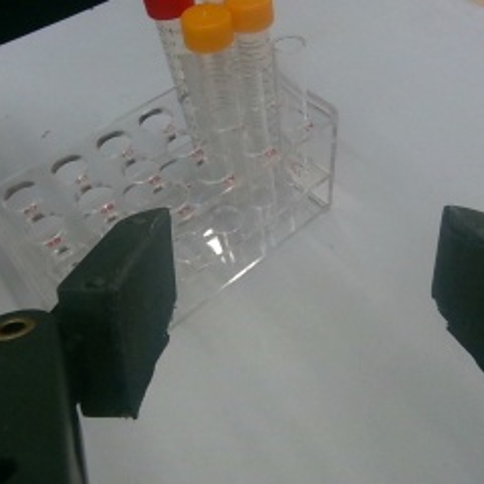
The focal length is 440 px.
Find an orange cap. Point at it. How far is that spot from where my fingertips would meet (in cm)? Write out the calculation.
Where the fingertips would meet: pixel (308, 267), depth: about 11.2 cm
Orange cap: pixel (206, 23), depth: about 17.2 cm
Ahead = object depth - fingertip depth = 17.2 - 11.2 = 6.0 cm
Right of the fingertips: about -3.5 cm
Down from the fingertips: about -9.3 cm
Total distance = sqrt(ahead^2 + right^2 + down^2) = sqrt(6.0^2 + (-3.5)^2 + (-9.3)^2) = 11.6 cm
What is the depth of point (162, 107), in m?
0.23
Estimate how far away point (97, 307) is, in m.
0.07
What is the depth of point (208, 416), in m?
0.20
